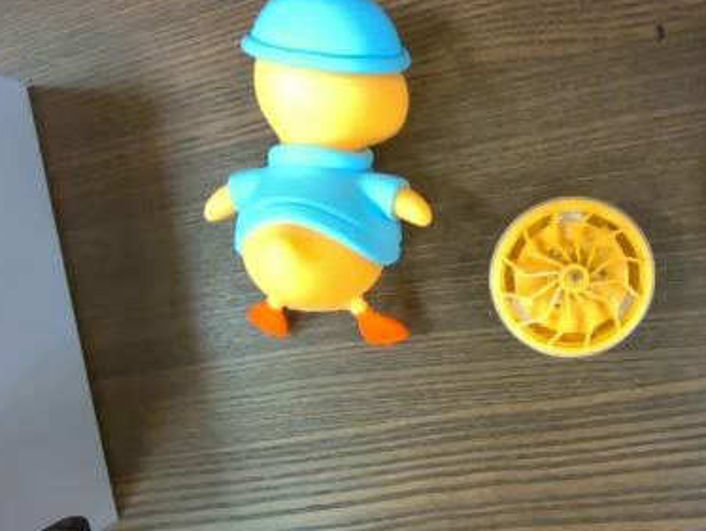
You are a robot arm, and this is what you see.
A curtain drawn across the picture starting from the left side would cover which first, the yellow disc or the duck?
the duck
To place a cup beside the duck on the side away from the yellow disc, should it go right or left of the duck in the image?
left
